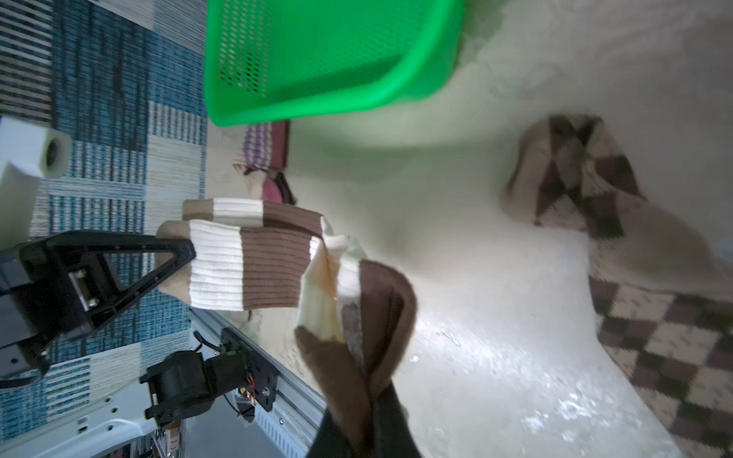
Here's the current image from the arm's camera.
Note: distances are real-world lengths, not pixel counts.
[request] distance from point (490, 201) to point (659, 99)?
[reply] They're about 11.4 cm apart.
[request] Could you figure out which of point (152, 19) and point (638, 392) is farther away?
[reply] I'd go with point (152, 19).
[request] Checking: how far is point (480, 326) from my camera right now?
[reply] Point (480, 326) sits about 23.3 cm away.
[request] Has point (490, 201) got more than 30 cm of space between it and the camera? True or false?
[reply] False.
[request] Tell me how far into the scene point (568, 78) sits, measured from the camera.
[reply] Around 19.4 cm.
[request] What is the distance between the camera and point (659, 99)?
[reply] Maybe 16.6 cm.
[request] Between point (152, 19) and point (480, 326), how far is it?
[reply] About 84.2 cm apart.
